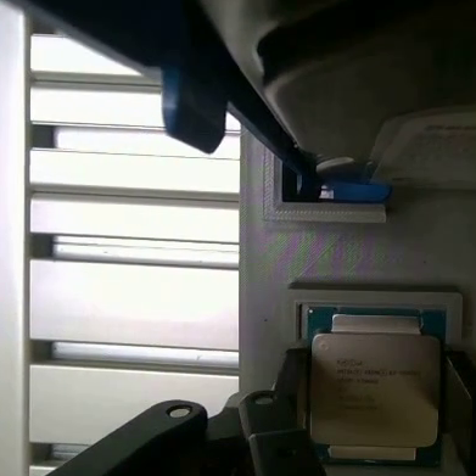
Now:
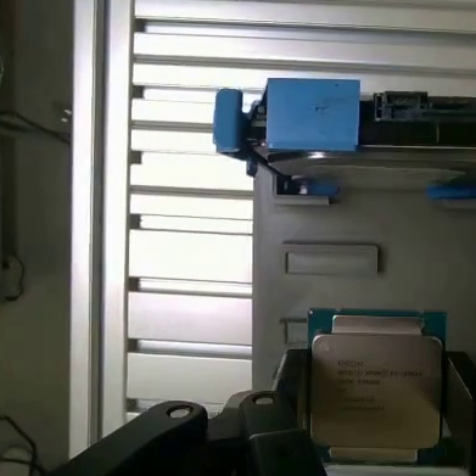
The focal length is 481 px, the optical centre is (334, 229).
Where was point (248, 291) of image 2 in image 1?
[233, 364]
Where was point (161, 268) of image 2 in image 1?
[85, 325]
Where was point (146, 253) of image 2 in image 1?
[60, 300]
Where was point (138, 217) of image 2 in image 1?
[46, 238]
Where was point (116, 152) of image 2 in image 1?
[5, 128]
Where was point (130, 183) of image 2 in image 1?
[30, 181]
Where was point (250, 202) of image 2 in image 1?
[234, 213]
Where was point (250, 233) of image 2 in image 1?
[235, 265]
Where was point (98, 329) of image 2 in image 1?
out of view
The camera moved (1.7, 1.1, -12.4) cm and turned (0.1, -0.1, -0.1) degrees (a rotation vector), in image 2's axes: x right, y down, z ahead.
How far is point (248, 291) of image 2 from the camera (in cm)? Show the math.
Same point in image 1: (233, 364)
Lens distortion: small
With the camera's turn undone = (233, 364) rotated by (-0.1, 0.1, 0.1) degrees = (234, 365)
Parallax in y = 365 - 291 = 74 px
Pixels from centre = 365 - 229 = 136 px
Depth = (focal length * move down - pixels from centre * move ahead) / parallax = (481 * 1.1 - 136 * (-12.4)) / 74 = (529.1 - (-1686.4)) / 74 = 2215.5 / 74 = 29.9 cm
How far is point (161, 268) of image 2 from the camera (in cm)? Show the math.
Same point in image 1: (85, 325)
Lens distortion: small
With the camera's turn undone = (85, 325) rotated by (-0.1, 0.1, 0.1) degrees = (86, 325)
Parallax in x = 86 - 161 = -75 px
Pixels from centre = 86 - 334 = -248 px
Depth = (focal length * move right - pixels from centre * move ahead) / parallax = (481 * 1.7 - (-248) * (-12.4)) / (-75) = (817.7 - 3075.2) / (-75) = -2257.5 / (-75) = 30.1 cm
